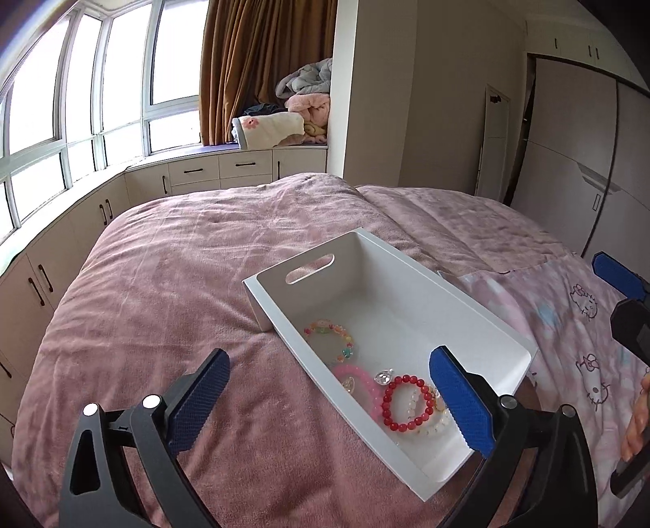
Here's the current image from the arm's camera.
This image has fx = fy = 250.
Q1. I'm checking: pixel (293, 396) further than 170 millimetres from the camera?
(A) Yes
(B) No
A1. (A)

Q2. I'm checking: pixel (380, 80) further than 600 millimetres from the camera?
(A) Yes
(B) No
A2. (A)

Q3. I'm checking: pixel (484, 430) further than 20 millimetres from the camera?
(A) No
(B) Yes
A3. (B)

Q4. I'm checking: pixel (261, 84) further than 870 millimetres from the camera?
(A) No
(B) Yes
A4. (B)

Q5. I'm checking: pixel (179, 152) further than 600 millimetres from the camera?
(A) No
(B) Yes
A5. (B)

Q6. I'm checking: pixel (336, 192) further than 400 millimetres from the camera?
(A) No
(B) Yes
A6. (B)

